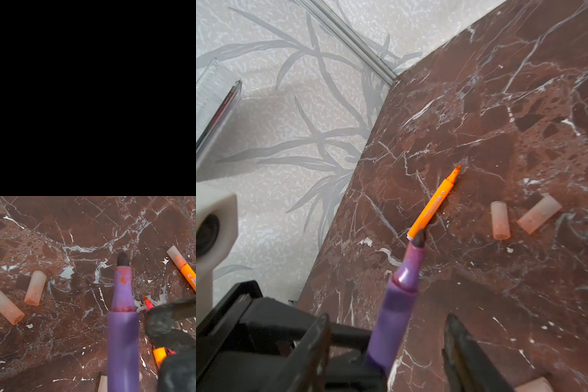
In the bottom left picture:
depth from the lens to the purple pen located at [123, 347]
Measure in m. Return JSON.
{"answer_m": 0.084}
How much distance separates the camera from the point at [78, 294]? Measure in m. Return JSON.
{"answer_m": 0.258}
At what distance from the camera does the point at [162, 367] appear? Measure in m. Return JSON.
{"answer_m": 0.058}
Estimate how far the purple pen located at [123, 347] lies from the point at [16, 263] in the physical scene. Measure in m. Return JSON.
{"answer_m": 0.211}
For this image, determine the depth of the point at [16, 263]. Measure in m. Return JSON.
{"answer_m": 0.257}
